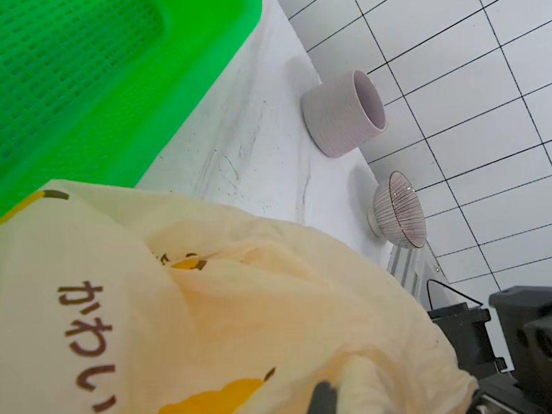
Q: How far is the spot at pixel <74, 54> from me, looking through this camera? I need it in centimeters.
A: 33.3 centimetres
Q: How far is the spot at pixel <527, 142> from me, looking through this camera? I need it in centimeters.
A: 63.3 centimetres
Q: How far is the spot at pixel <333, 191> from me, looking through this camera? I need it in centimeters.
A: 58.9 centimetres
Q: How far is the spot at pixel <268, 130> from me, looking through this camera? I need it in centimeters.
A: 51.1 centimetres
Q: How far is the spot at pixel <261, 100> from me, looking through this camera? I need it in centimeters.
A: 51.7 centimetres
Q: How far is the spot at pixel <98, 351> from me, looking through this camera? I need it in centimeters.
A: 11.2 centimetres
